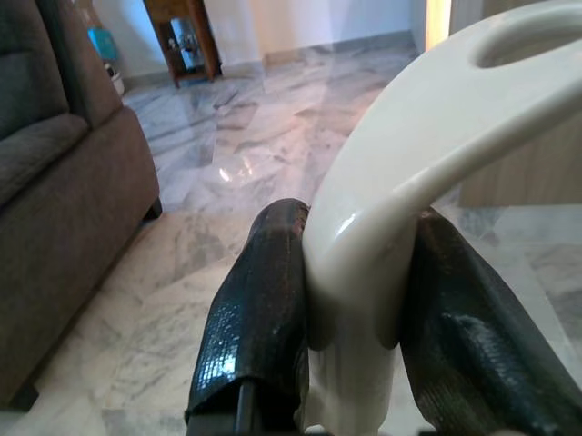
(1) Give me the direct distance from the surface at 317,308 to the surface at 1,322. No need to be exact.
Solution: 102 centimeters
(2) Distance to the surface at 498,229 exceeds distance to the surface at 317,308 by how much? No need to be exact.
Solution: 101 centimeters
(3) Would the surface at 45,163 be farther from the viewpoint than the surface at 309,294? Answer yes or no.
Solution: yes
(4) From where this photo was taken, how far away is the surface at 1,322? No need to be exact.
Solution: 82 centimeters
